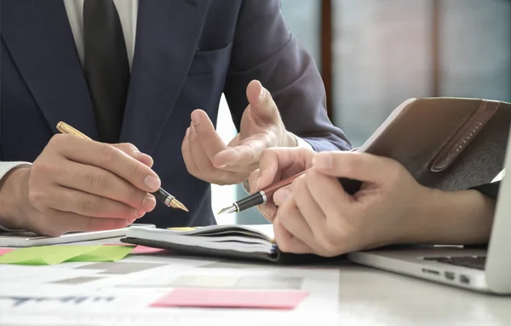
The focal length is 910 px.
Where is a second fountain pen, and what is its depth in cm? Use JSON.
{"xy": [274, 187], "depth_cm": 69.5}
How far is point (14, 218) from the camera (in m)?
0.832
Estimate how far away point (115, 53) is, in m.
1.016
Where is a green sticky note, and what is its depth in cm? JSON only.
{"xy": [104, 253], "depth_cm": 65.8}
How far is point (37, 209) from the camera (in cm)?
78.1
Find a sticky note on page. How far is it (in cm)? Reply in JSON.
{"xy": [231, 299], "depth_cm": 48.8}
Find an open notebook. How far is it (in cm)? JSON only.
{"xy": [218, 241], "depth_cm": 63.8}
